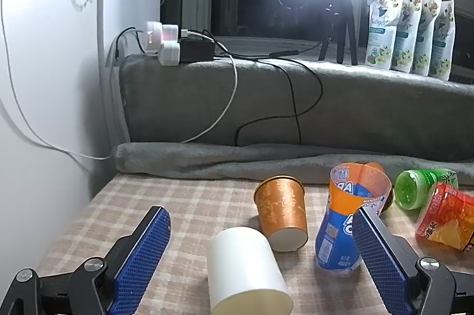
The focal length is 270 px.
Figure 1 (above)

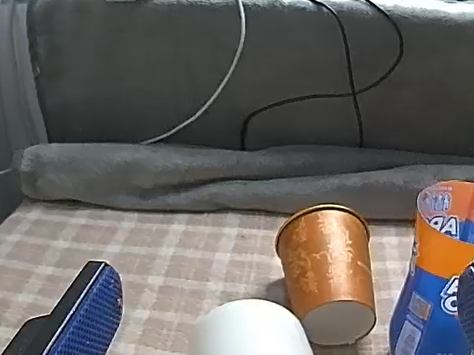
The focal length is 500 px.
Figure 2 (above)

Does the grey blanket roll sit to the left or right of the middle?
right
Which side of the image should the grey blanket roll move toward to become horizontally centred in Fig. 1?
left
